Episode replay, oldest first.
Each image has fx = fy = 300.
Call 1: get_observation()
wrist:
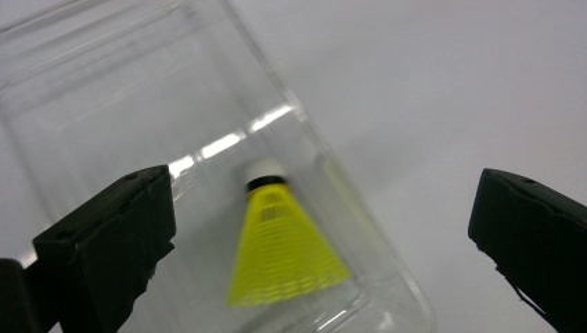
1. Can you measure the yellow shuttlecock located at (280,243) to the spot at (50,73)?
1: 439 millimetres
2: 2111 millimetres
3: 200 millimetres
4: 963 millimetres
3
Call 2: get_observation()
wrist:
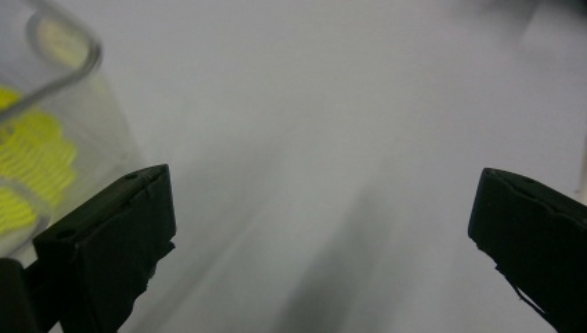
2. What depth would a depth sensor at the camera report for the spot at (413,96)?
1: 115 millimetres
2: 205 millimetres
2
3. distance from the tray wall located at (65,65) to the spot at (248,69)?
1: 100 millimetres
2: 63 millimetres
1
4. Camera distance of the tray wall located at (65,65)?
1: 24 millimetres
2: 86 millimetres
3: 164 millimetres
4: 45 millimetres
3
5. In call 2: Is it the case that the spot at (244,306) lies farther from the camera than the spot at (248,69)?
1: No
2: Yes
1
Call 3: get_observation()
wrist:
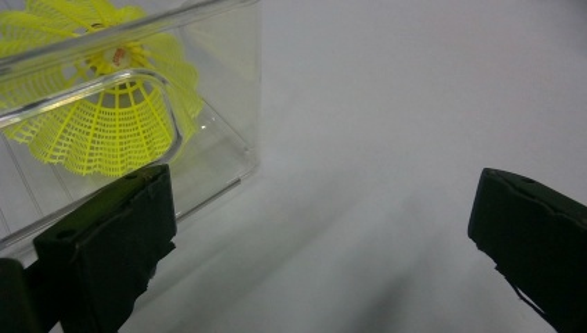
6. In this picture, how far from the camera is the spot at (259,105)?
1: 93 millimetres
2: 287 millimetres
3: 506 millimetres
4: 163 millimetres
4
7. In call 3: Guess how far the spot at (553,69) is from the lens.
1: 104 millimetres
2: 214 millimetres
2
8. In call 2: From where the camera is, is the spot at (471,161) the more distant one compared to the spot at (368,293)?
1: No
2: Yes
2
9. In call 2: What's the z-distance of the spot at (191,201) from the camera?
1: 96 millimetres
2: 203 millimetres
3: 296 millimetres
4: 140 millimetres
4
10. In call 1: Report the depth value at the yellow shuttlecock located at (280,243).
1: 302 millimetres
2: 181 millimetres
2
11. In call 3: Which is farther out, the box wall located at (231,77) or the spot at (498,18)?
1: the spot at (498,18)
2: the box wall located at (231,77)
1
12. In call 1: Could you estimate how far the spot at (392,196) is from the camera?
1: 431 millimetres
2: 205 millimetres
2
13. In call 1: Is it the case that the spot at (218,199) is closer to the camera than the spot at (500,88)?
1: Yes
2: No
1
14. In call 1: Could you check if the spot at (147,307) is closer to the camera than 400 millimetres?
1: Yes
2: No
1
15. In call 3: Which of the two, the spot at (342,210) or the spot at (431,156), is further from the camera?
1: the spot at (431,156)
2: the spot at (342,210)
1
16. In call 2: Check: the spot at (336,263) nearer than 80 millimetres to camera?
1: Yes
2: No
2
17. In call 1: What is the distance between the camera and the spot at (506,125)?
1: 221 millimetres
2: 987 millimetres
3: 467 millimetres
1
